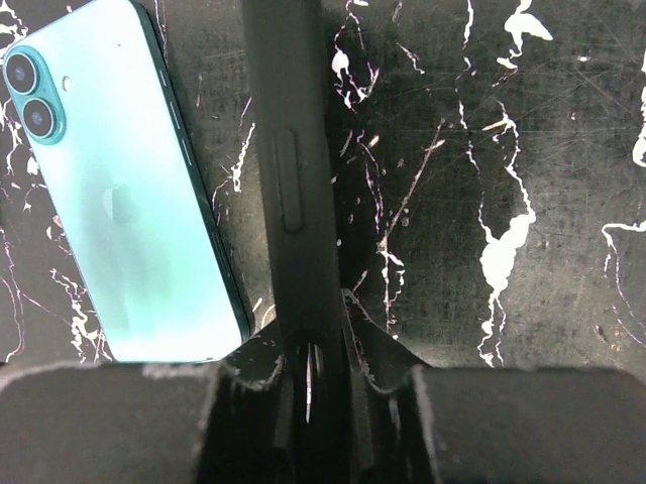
- At what distance from the camera does the point at (345, 78) appear? [centimeters] Just the number.
= 13.4
- the camera and the table at (485, 151) less than 7 cm apart?
= no
- Can you estimate how far the phone case at (293, 171) is from the table at (485, 151)? [centimeters] Just the number.
= 8.1
